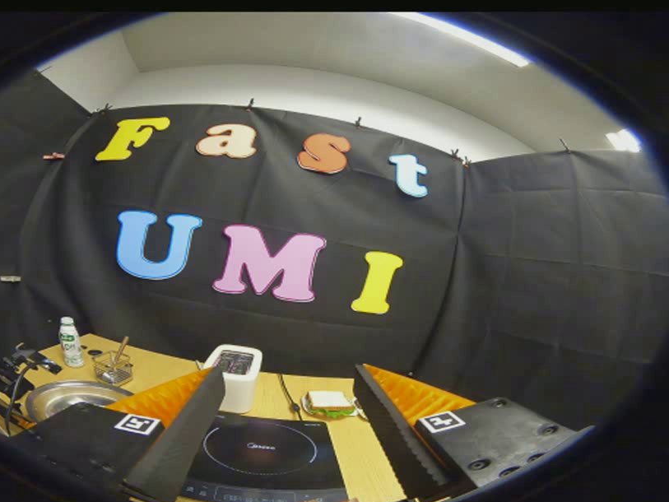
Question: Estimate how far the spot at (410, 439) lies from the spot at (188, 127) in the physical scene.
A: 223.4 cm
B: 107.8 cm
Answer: B

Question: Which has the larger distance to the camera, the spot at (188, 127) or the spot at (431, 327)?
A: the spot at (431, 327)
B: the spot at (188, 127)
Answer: A

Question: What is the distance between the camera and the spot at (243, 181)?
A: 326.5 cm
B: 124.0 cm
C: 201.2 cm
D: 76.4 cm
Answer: D

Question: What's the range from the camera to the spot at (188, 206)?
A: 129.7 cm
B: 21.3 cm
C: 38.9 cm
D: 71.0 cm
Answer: D

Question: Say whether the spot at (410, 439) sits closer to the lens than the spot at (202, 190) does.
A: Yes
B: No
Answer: A

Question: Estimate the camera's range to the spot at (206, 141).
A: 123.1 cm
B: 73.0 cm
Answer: B

